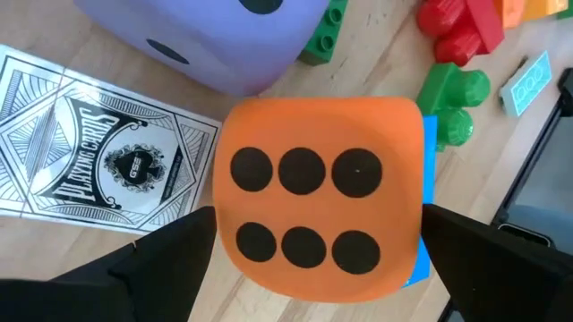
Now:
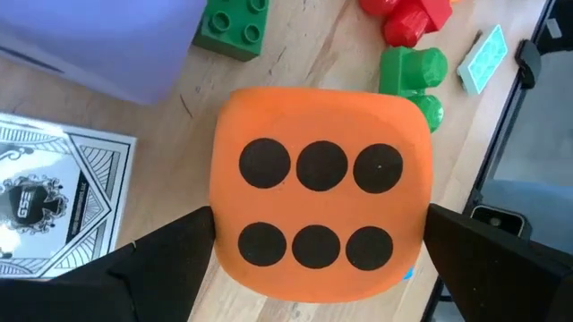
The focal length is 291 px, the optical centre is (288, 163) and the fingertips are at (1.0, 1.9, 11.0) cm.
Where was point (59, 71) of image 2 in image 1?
[184, 62]
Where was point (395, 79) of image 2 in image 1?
[434, 94]
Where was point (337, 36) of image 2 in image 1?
[393, 50]
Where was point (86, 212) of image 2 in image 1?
[177, 180]
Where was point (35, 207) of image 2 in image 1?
[142, 170]
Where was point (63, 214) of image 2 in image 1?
[161, 179]
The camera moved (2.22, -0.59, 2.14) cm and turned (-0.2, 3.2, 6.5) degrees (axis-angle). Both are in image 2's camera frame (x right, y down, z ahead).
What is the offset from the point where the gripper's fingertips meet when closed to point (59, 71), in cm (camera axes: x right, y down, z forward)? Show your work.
In image 1: (184, 62)
Lens distortion: small
Without the rotation = (184, 62) rotated by (0.2, -3.2, -6.5) degrees = (154, 72)
Parallax in x = 154 - 59 = 95 px
Pixels from centre = 154 - 288 = -134 px
Depth = (focal length × move right - pixels from centre × move ahead) / parallax = (291 × 2.22 - (-134) × 2.14) / 95 = (646.02 - (-286.76)) / 95 = 932.78 / 95 = 9.8 cm
Right of the camera ≈ -7.9 cm
Down from the camera ≈ -3.2 cm
From the fingertips = (right, down, depth) - fingertips = (-7.9, -3.2, 9.8) - (1.0, 1.9, 11.0) = (-8.9, -5.1, -1.2) cm
Between the fingers? no
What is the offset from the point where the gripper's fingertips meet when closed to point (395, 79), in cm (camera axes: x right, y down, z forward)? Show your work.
In image 1: (434, 94)
Lens distortion: small, but the shift is too small to rely on once the turn is undone
Depth ≈ 19.1 cm
Right of the camera = (x - centre x) × depth / focal length = (395 - 288) × 19.1 / 291 = 7.0 cm
Down from the camera = (y - centre y) × depth / focal length = (79 - 163) × 19.1 / 291 = -5.5 cm
From the fingertips = (right, down, depth) - fingertips = (7.0, -5.5, 19.1) - (1.0, 1.9, 11.0) = (6.0, -7.4, 8.1) cm
Between the fingers? no
